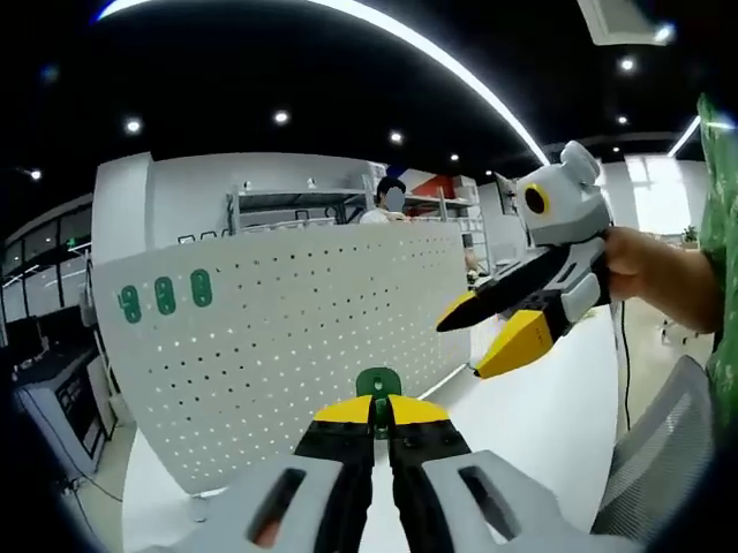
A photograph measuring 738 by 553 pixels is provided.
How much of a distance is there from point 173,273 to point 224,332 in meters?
0.098

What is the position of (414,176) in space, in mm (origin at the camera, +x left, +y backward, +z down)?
(-737, -4245, -1964)

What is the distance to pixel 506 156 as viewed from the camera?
163.70 inches

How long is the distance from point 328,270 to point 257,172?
9.319 ft

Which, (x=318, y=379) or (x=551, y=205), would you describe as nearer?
(x=551, y=205)

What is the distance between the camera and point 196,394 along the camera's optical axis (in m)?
0.225

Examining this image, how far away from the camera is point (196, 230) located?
205.6 centimetres

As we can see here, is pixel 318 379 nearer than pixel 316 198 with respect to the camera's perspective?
Yes

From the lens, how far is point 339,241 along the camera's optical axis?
36.3 centimetres

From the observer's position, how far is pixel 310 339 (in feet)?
1.091

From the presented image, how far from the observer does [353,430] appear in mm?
74

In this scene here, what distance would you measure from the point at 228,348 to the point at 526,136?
13.745ft

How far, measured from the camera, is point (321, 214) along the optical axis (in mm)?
3038

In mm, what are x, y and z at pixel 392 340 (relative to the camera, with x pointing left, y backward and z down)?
(-31, -429, 106)

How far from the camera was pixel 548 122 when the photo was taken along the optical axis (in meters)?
2.606

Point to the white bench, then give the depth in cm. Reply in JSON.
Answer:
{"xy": [542, 415], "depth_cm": 31.8}

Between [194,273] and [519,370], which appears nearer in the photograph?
[194,273]

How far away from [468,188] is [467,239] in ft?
4.142
